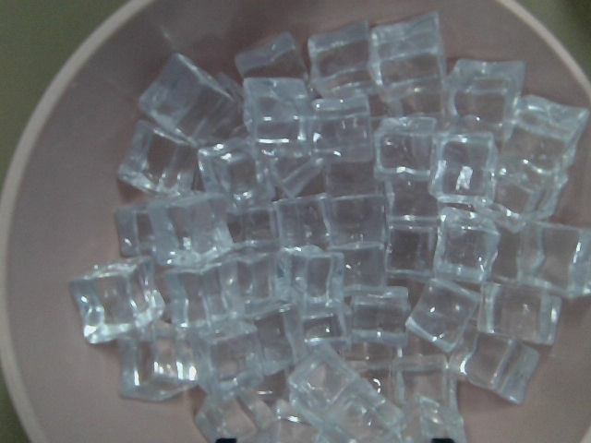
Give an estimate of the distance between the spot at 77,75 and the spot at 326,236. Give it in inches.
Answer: 4.1 in
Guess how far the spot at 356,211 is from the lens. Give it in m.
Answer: 0.178 m
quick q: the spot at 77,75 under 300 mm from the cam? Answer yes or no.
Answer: yes
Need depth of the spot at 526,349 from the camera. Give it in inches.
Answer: 6.8 in
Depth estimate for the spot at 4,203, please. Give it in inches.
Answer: 4.8 in
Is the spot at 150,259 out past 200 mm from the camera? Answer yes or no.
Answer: no
